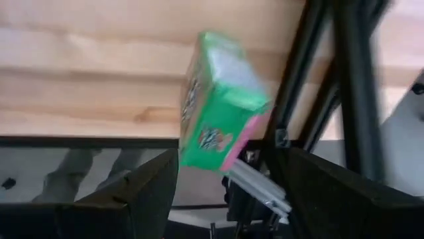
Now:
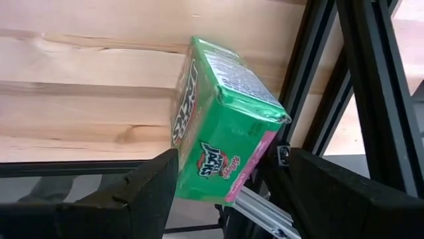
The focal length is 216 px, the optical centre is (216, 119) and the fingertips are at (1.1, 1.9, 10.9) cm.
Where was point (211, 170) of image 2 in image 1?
[209, 144]
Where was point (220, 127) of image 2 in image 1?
[216, 111]
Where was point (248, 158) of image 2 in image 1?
[238, 135]
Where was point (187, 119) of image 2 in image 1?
[193, 103]
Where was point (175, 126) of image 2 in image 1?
[184, 109]
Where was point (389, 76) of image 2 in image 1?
[364, 81]
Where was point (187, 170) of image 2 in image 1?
[190, 143]
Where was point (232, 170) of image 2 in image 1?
[226, 144]
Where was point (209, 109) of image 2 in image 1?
[207, 97]
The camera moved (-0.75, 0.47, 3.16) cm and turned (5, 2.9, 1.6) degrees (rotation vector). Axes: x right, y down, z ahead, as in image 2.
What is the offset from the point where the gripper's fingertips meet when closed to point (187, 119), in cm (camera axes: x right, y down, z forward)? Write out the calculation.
In image 1: (193, 103)
Lens distortion: small
With the camera's turn undone = (193, 103) rotated by (-5, -2.9, -1.6) degrees = (182, 123)
Parallax in x = 182 - 187 = -5 px, too small to triangulate
Estimated depth ≈ 14.1 cm
Right of the camera = (x - centre x) · depth / focal length = (187 - 216) · 14.1 / 216 = -1.9 cm
Down from the camera = (y - centre y) · depth / focal length = (119 - 119) · 14.1 / 216 = 0.0 cm
From the fingertips = (right, down, depth) - fingertips = (-1.9, 0.0, 14.1) - (1.1, 1.9, 10.9) = (-3.0, -1.9, 3.2) cm
Between the fingers? no
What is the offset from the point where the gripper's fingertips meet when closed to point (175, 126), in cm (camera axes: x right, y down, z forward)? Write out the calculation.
In image 1: (184, 109)
Lens distortion: small
With the camera's turn undone = (184, 109) rotated by (-5, -2.9, -1.6) degrees = (173, 129)
Parallax in y = 129 - 126 = 3 px, too small to triangulate
Estimated depth ≈ 16.8 cm
Right of the camera = (x - centre x) · depth / focal length = (175 - 216) · 16.8 / 216 = -3.2 cm
Down from the camera = (y - centre y) · depth / focal length = (126 - 119) · 16.8 / 216 = 0.5 cm
From the fingertips = (right, down, depth) - fingertips = (-3.2, 0.5, 16.8) - (1.1, 1.9, 10.9) = (-4.3, -1.4, 5.9) cm
Between the fingers? no
